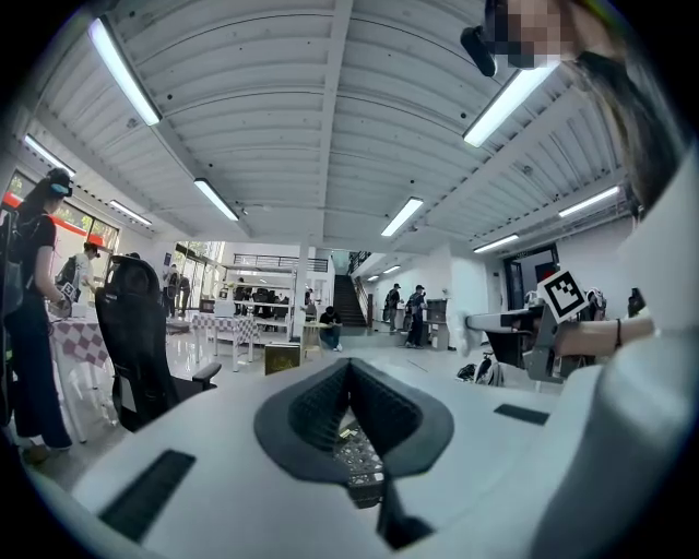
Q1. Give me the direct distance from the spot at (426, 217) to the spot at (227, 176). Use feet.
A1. That's roughly 11.8 ft.

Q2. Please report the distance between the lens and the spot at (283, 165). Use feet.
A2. It's roughly 6.3 ft from the lens.

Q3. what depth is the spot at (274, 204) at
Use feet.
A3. About 9.0 ft.

